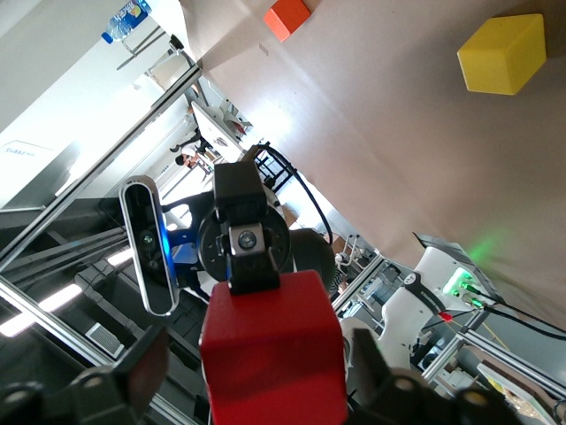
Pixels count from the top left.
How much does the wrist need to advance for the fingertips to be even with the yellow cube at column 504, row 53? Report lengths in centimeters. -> I'd say 15.1 cm.
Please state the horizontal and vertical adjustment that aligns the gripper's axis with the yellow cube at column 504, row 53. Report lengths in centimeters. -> Move 20.3 cm to the right and 18.3 cm up.
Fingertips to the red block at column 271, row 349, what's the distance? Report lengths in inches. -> Looks like 0.5 in.
